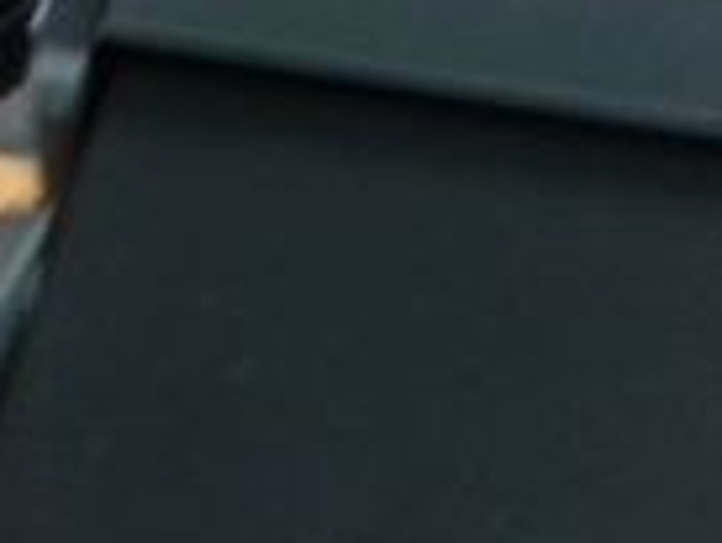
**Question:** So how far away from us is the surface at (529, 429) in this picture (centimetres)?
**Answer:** 13.3

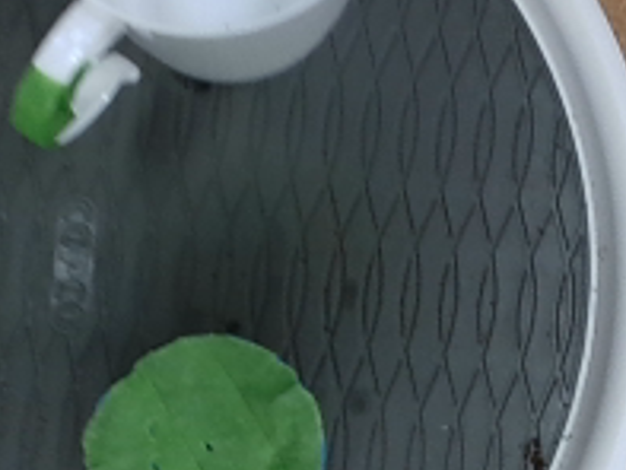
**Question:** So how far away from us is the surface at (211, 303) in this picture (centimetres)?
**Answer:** 25.4

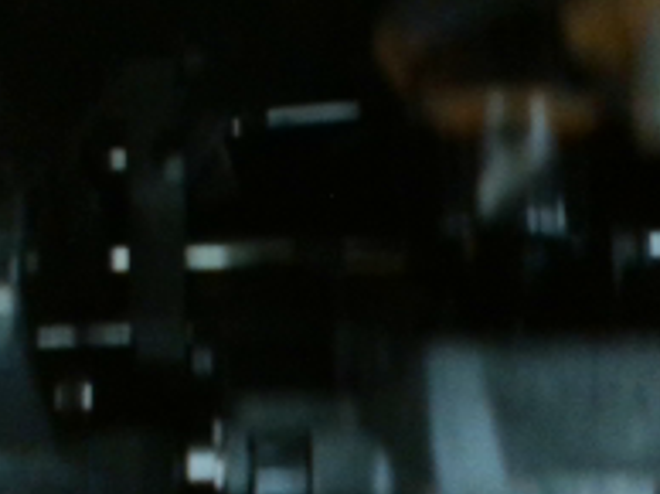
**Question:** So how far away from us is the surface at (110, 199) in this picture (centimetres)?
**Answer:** 9.9

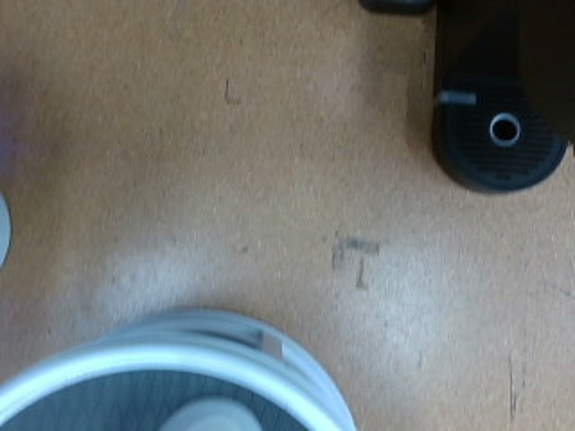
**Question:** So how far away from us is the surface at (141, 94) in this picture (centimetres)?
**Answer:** 52.8

